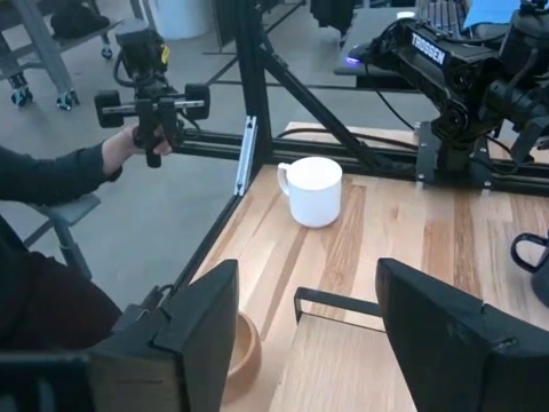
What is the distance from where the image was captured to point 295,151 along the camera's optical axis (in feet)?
2.554

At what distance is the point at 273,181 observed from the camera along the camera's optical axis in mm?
729

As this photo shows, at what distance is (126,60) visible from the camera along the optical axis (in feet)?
2.145

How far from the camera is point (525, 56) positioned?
0.460 m

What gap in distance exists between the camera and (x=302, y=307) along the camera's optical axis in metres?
0.327

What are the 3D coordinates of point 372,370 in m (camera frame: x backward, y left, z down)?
(-0.279, -0.074, 0.124)

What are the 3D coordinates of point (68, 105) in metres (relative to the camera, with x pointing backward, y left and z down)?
(-3.204, 1.799, -0.871)

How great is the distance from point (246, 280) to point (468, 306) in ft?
1.614

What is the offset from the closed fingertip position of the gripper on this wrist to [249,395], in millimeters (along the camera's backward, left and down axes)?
(-313, 38, 198)

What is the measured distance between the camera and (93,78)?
3.677m

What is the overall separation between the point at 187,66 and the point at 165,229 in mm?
2423

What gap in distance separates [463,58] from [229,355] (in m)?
0.582

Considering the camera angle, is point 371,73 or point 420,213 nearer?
point 420,213

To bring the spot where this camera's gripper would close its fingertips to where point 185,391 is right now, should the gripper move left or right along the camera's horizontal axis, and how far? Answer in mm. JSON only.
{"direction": "left", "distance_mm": 25}

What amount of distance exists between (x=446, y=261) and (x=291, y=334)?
0.252m

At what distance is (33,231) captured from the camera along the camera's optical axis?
189.2 centimetres

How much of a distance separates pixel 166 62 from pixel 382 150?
18.01 inches

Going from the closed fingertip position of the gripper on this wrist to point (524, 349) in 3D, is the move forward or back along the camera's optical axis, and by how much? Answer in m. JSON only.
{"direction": "back", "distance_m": 0.053}

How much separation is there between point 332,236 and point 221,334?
0.526 m

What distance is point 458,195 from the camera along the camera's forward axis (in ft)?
2.119

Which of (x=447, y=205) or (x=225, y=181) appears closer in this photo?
(x=447, y=205)

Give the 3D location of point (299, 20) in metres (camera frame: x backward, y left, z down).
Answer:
(-4.544, -0.300, -2.276)

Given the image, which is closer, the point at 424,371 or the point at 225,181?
the point at 424,371

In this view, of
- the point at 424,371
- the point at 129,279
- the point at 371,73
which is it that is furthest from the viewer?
the point at 129,279

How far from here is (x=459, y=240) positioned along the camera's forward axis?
566 mm

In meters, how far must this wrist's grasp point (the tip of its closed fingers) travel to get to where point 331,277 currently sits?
0.445

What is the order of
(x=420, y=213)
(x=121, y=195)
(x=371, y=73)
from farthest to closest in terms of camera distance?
(x=121, y=195) > (x=371, y=73) > (x=420, y=213)
